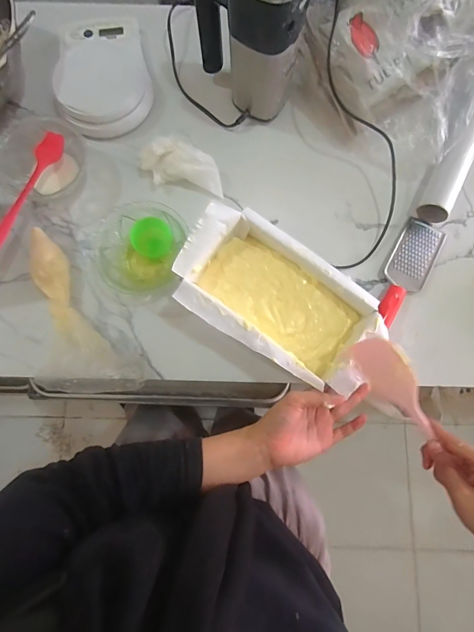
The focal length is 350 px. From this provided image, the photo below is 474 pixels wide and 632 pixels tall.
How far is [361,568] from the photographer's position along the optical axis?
1201 millimetres

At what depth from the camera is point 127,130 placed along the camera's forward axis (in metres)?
0.513

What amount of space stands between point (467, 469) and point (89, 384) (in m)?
0.431

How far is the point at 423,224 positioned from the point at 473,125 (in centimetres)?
13.8

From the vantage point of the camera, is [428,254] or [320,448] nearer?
[320,448]

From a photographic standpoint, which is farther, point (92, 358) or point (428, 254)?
point (428, 254)

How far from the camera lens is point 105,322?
0.469 metres

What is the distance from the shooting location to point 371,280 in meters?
0.483

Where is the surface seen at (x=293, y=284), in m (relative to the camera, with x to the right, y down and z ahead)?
(0.069, -0.038, 0.426)

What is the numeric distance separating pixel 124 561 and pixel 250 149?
1.674 feet

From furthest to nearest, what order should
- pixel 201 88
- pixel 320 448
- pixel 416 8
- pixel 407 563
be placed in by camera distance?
pixel 407 563 > pixel 201 88 > pixel 416 8 > pixel 320 448

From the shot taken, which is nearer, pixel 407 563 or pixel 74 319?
pixel 74 319

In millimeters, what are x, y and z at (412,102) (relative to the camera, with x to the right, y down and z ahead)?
(242, -294, 483)

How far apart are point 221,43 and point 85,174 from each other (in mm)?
265

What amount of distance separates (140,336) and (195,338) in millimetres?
75

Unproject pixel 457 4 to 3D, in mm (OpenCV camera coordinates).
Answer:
(280, -395, 444)

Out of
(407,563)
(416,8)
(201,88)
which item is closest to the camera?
(416,8)

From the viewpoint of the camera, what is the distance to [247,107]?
510mm

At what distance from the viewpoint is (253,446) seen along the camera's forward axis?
357 mm

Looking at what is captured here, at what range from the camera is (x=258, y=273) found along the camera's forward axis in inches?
17.01

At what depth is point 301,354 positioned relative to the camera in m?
0.427

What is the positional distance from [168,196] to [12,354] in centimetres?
30.2

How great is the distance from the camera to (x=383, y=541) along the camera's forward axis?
118.0 centimetres
